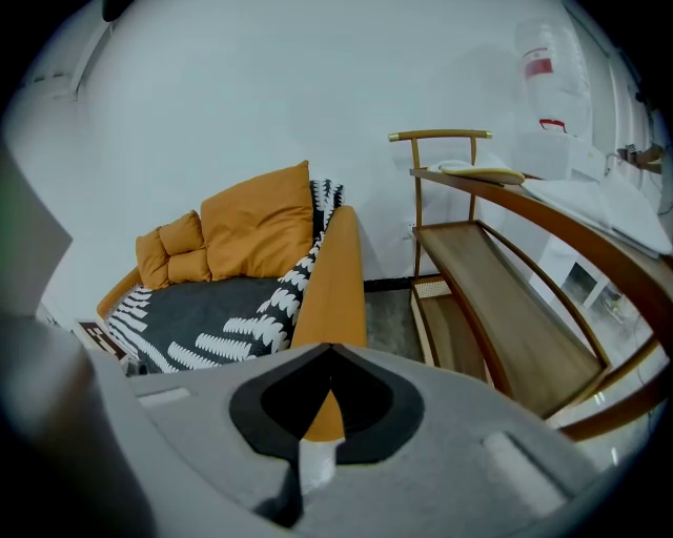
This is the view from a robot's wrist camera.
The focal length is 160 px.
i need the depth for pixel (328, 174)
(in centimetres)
Roughly 57.2 cm.
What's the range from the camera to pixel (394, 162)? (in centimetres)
Roughly 52.0 cm.
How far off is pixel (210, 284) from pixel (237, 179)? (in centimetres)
Roughly 46.8 cm.
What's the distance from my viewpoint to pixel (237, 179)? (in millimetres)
Roughly 582 mm.
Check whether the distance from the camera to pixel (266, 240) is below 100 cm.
Yes.
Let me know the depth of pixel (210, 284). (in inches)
Roughly 22.5 in.
